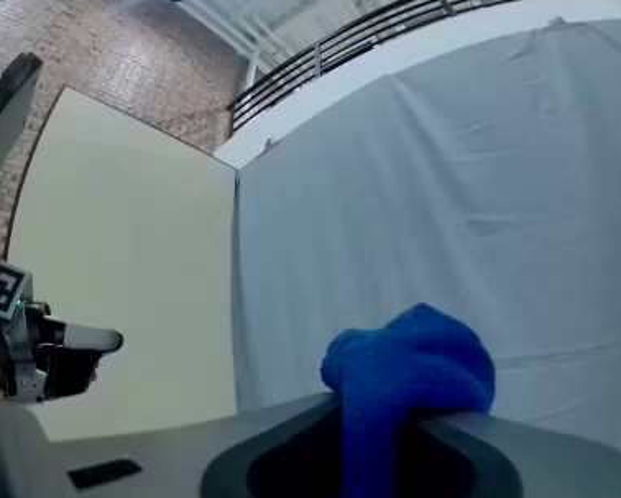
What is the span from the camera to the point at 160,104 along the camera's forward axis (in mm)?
2469

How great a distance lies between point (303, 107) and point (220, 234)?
4.645 ft

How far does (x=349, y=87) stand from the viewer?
5.683 ft

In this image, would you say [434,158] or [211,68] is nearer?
[434,158]

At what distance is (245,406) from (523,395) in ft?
3.530

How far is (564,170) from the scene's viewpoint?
38.8 centimetres

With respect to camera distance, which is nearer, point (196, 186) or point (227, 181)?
point (196, 186)

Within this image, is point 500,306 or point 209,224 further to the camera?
point 209,224

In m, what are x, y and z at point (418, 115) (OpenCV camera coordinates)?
(0.314, -0.421, 0.677)

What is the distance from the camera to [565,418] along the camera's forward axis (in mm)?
285

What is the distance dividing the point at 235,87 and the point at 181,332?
378.3 cm

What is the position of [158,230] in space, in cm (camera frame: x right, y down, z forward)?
(-60.5, -7.7, 95.7)

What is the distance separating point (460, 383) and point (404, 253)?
0.593m

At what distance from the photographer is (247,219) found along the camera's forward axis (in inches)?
47.42

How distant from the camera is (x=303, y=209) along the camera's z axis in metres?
0.940

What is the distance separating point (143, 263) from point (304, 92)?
1.910 metres

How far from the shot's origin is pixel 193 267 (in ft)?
3.444

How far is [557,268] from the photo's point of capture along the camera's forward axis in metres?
0.372

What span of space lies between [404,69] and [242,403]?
1.505 m

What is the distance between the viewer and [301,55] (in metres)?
2.613

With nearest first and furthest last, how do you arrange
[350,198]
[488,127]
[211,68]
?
1. [488,127]
2. [350,198]
3. [211,68]

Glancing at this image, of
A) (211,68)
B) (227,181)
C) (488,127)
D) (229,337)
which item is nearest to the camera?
(488,127)

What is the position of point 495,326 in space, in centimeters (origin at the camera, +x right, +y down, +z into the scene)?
(41.3, 17.4, 44.4)
